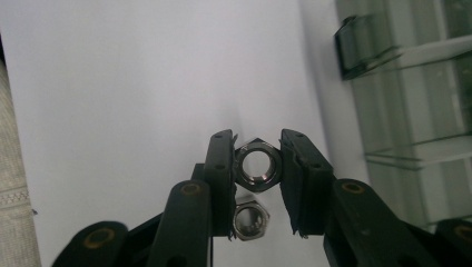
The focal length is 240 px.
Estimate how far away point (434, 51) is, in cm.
11.8
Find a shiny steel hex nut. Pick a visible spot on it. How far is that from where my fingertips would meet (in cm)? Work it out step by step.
Where the fingertips would meet: at (254, 147), depth ~ 11.2 cm
Shiny steel hex nut: at (251, 216), depth ~ 13.9 cm
Forward = object depth - fingertip depth = 13.9 - 11.2 = 2.7 cm
Right of the fingertips ~ 0.0 cm
Down from the fingertips ~ 4.1 cm
Distance = sqrt(forward**2 + right**2 + down**2) = sqrt(2.7**2 + 0.0**2 + 4.1**2) = 4.9 cm
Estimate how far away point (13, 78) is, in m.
0.136
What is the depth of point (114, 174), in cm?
13.9
